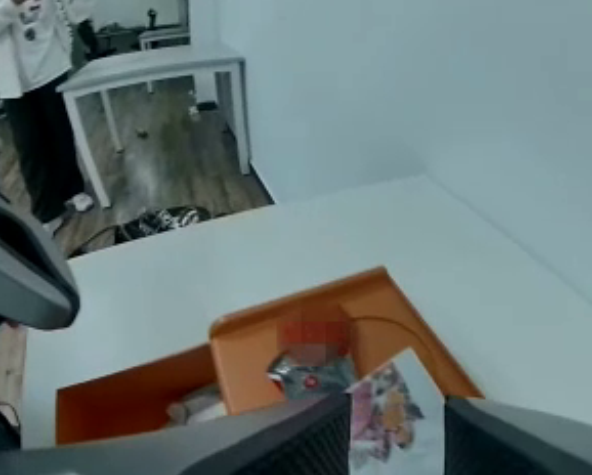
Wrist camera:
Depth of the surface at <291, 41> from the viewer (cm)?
99.5 centimeters
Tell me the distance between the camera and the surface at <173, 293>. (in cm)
34.0 centimeters
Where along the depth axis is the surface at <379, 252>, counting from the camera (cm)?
37.0 centimeters
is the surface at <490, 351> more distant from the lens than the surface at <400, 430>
yes
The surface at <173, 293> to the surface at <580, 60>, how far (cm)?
52.7 centimeters
